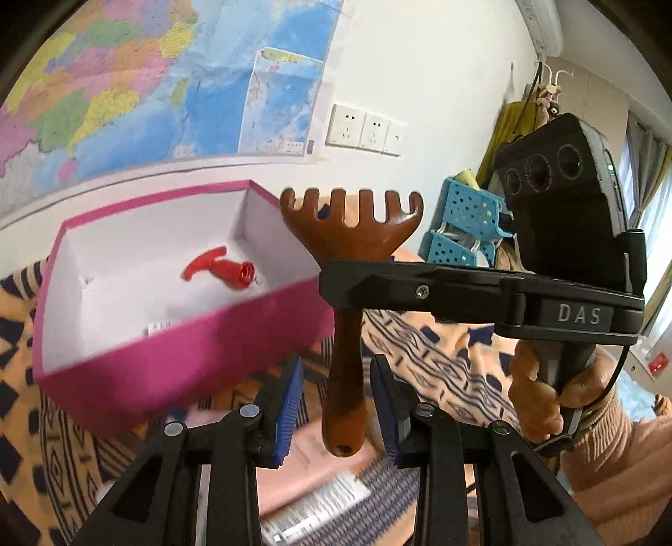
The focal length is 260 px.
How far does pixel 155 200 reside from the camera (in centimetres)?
26.3

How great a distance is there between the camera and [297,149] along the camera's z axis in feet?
1.34

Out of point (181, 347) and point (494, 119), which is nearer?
point (181, 347)

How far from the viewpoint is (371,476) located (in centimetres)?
18.2

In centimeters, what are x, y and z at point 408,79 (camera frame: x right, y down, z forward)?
(17.1, -51.2, 43.7)

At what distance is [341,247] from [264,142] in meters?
0.37

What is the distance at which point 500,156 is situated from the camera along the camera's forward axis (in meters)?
0.12

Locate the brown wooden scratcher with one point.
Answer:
(351,235)

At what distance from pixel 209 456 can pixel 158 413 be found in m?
0.16

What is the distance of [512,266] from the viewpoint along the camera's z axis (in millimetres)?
1057

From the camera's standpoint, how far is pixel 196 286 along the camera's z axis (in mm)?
303

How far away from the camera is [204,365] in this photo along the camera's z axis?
175 mm

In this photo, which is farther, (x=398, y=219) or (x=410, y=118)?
(x=410, y=118)

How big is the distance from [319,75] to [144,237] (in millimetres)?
386

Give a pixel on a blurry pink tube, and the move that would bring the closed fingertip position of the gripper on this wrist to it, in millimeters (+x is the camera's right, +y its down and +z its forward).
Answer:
(319, 496), offset (-13, 115, 20)

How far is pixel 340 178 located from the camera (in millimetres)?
518

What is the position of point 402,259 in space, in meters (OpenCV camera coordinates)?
(0.129, -0.072, 0.498)

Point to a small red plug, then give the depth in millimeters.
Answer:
(221,269), 320 millimeters

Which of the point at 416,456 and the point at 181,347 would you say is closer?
the point at 416,456

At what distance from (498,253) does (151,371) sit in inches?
50.85
